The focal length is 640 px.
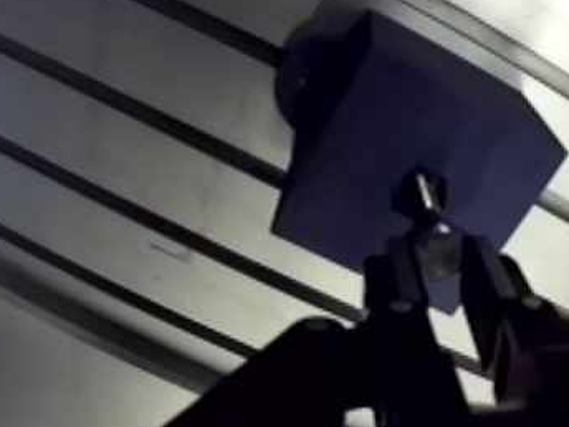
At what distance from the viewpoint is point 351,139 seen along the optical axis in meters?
0.200

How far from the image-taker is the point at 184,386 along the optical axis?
0.338m

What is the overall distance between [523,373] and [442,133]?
9.6 cm

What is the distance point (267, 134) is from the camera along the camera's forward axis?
0.911 feet

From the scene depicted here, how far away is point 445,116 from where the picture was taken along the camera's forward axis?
19.3 centimetres

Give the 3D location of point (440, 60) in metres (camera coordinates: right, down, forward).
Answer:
(0.056, -0.055, 0.221)

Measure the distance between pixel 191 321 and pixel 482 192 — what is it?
19.1cm

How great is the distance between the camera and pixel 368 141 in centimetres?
20.0

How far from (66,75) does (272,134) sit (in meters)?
0.101

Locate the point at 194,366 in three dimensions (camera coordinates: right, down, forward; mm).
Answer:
(-51, 85, 345)

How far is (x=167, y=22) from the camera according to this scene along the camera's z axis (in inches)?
10.23

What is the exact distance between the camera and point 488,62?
0.251 m

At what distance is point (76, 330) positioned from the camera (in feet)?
1.088

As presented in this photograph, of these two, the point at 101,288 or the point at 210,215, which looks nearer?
the point at 210,215

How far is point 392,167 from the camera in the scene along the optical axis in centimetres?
20.3

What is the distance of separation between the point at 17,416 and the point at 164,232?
176mm

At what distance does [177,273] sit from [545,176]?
189mm

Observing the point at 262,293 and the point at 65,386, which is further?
the point at 65,386

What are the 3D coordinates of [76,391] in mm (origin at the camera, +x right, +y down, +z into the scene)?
(-123, 105, 350)

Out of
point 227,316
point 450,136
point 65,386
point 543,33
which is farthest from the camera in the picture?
point 65,386

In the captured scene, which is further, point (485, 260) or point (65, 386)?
point (65, 386)

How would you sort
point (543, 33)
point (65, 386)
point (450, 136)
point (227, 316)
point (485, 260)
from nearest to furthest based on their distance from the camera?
point (485, 260) → point (450, 136) → point (543, 33) → point (227, 316) → point (65, 386)

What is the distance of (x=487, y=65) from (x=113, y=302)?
0.225 m
